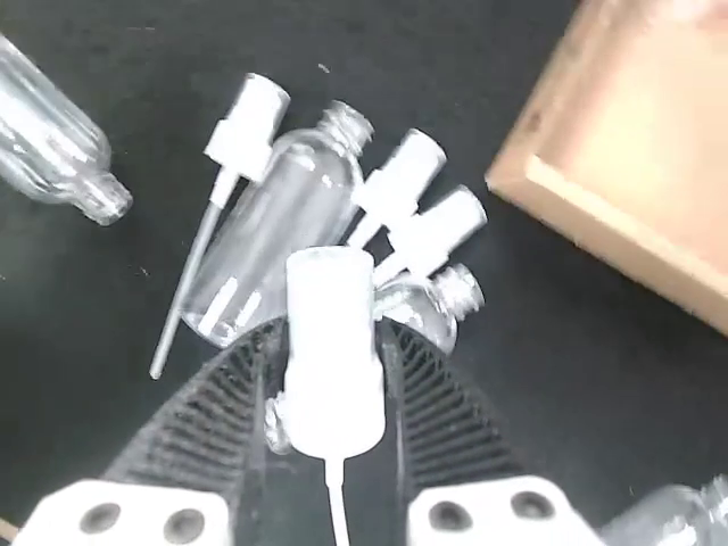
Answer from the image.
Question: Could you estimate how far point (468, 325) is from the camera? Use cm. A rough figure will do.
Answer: 25 centimetres

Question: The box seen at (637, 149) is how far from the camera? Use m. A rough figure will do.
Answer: 0.24 metres

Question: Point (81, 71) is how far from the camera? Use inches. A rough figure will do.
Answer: 9 inches

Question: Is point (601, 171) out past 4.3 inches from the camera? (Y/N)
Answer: Y

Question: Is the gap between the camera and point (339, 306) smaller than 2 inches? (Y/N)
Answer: N

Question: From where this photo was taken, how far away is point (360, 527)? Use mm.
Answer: 251 millimetres

